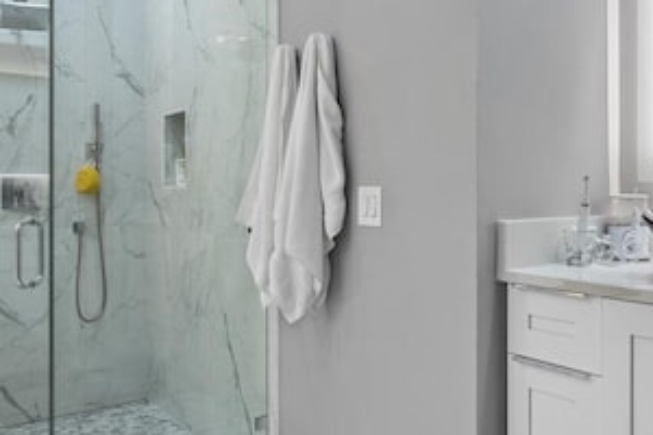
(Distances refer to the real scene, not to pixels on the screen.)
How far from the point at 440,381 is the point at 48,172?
1.65 m

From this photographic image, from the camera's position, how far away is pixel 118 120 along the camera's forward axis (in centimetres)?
277

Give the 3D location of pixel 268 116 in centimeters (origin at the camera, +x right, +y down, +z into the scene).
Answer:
(-19, -37, 240)

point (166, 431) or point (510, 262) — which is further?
point (166, 431)

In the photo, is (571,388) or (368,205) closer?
(571,388)

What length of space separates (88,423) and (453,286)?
1678 millimetres

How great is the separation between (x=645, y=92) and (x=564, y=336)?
92 centimetres

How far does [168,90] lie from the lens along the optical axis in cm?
284

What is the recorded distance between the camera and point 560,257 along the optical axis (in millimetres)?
1793

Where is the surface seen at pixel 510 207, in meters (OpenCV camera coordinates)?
(0.51, -0.03, 1.74)

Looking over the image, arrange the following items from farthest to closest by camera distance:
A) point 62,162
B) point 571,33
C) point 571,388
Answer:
point 62,162, point 571,33, point 571,388

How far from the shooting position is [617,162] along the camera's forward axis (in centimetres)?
202

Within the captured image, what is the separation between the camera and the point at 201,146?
2834mm

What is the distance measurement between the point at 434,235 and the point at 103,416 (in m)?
1.69

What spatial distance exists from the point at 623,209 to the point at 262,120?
1432 mm

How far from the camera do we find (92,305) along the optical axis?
276 centimetres

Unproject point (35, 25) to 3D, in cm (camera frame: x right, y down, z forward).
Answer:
(-110, -76, 278)

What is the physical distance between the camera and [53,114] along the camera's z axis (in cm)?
259

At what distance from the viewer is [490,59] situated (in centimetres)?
167

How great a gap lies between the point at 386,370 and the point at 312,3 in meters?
1.31

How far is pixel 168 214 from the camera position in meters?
2.90

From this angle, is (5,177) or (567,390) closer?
(567,390)

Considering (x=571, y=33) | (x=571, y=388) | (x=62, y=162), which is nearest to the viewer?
(x=571, y=388)
